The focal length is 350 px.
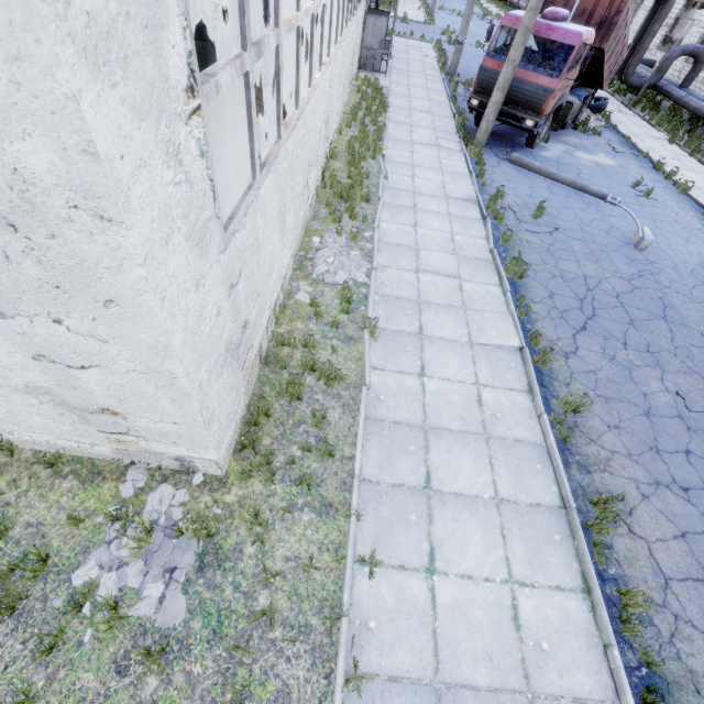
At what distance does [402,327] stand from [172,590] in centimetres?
529

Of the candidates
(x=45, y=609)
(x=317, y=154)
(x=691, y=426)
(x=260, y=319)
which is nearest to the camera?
(x=45, y=609)

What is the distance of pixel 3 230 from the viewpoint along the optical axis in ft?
6.51

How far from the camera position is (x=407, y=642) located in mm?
3859

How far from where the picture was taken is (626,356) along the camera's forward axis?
7.30 m

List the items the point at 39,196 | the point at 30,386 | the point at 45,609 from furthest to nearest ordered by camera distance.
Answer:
the point at 45,609 → the point at 30,386 → the point at 39,196

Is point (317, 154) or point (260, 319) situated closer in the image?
point (260, 319)

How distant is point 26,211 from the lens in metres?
1.88

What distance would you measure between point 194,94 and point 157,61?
1.50ft

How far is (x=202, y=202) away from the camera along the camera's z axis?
2.76 metres

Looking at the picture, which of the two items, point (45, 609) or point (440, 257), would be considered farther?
point (440, 257)

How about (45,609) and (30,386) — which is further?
(45,609)

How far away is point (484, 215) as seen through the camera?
10.2 m

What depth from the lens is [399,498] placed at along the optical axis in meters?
4.83

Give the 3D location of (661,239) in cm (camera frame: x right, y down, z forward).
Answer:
(968, -352, 1100)

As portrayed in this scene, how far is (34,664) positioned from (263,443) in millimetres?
2964

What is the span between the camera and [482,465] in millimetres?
5312

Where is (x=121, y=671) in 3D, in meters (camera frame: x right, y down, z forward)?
(-2.24, 3.11, 3.42)

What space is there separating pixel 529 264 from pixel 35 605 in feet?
35.1

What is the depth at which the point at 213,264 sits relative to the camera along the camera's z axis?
3180 millimetres

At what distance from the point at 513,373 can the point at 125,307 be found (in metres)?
6.23

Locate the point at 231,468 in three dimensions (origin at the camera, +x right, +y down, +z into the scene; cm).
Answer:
(-164, 158, 479)

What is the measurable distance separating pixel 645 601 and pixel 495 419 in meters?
2.79
